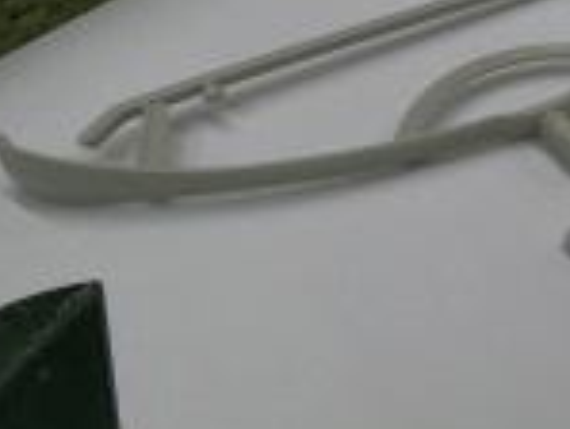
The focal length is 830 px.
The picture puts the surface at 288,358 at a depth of 26.9 cm.
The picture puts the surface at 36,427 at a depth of 8.0 cm.
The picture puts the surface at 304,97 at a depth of 38.0 cm.
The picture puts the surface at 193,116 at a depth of 38.6 cm.
